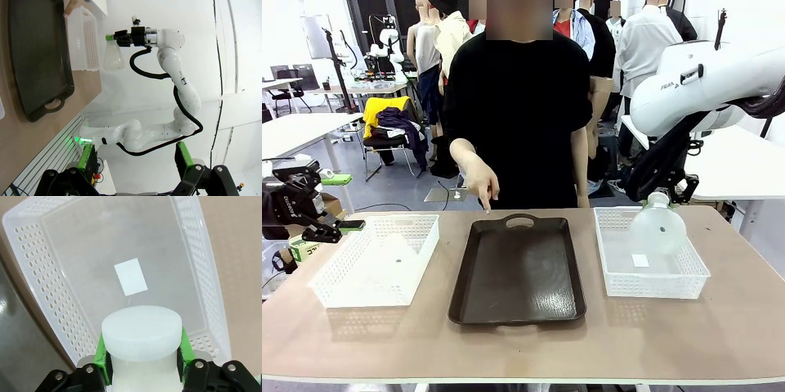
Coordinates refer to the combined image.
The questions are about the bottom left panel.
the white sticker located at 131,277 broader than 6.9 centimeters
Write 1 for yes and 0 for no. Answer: 0
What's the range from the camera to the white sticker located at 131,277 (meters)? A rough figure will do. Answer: 0.28 meters
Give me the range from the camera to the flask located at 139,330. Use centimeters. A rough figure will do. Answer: 12 centimeters
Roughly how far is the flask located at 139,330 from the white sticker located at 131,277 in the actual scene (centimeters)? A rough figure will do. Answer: 17 centimeters
